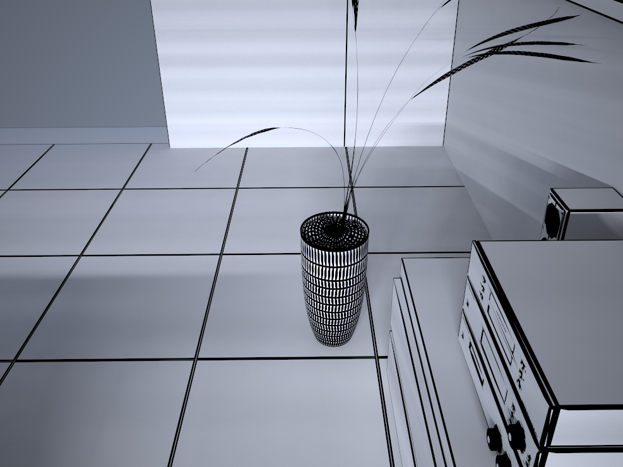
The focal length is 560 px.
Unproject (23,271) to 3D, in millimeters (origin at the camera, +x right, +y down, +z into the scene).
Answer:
(-1185, 152, 2328)

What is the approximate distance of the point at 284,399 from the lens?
177 cm

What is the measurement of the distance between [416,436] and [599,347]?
52 centimetres

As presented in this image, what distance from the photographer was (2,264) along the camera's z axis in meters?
2.37

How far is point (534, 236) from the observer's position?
2.02 meters

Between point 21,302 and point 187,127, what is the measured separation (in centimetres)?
149

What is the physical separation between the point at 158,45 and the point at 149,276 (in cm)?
144

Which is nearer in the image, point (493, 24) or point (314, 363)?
point (314, 363)

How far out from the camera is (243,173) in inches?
121

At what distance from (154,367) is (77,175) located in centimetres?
161

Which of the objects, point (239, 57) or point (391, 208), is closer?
point (391, 208)

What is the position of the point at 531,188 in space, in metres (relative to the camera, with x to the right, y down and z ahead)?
(0.81, -0.17, 2.03)

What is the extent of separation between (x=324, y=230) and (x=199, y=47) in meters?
1.76

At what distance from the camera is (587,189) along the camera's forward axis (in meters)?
1.46

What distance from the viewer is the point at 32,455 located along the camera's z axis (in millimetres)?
1617

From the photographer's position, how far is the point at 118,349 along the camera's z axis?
1.95 meters

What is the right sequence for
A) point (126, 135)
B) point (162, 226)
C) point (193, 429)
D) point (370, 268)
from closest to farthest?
1. point (193, 429)
2. point (370, 268)
3. point (162, 226)
4. point (126, 135)

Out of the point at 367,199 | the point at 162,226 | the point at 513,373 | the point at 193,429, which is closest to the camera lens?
the point at 513,373

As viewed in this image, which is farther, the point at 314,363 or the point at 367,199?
the point at 367,199

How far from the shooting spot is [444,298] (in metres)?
1.46

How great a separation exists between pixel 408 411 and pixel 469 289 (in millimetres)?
386

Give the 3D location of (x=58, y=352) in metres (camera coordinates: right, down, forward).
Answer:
(-0.86, 0.40, 1.94)

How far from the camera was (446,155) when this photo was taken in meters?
3.25
